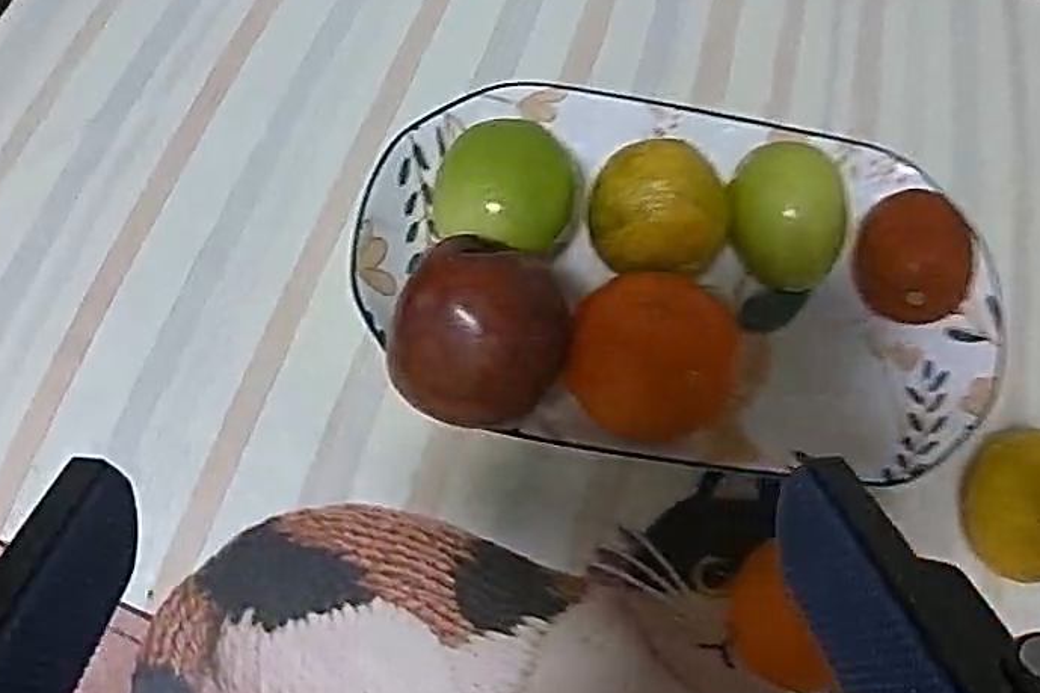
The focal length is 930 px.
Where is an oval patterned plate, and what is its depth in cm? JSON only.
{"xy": [861, 387], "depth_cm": 35.6}
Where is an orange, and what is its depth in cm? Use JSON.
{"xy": [651, 367], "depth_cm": 31.0}
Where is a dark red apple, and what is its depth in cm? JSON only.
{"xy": [483, 319], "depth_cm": 29.2}
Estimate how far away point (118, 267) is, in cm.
38.9
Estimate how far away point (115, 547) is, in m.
0.106
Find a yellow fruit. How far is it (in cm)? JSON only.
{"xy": [1036, 489], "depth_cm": 29.0}
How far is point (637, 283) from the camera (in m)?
0.328
